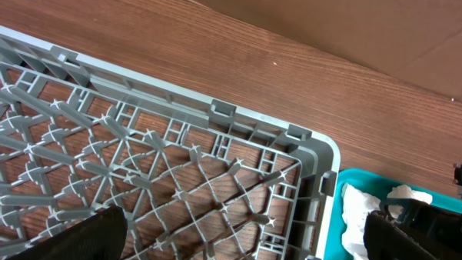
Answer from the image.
tcp to the napkin at (357, 215) along the approach axis, how far
Give it in cm. Roughly is fine.
=> 21cm.
How much left-right adjustment before the fingers are lined up with the napkin at (357, 215) in cm? Roughly is fine.
=> Right 16cm.
